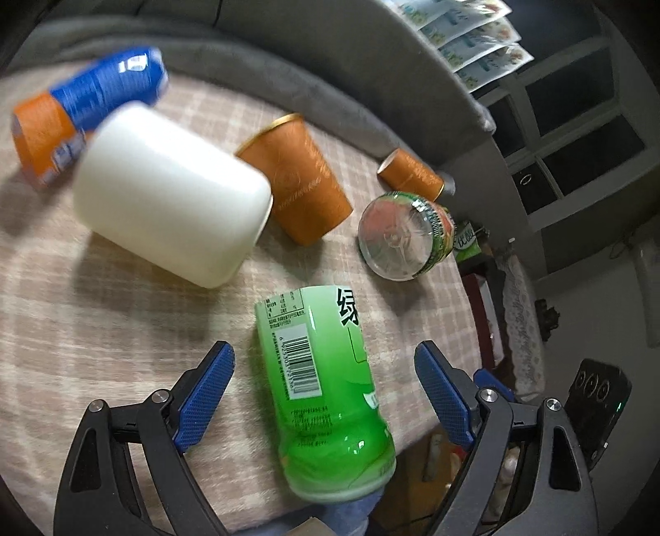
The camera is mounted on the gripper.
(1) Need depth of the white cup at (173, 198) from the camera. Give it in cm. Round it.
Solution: I'd say 9 centimeters.
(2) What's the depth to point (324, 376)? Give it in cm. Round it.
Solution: Estimated at 11 centimeters.
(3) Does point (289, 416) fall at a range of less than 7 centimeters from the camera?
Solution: no
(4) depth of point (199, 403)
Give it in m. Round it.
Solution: It's about 0.07 meters away.
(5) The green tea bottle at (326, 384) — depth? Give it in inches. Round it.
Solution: 4 inches from the camera.
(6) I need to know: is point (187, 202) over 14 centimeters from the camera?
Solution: no
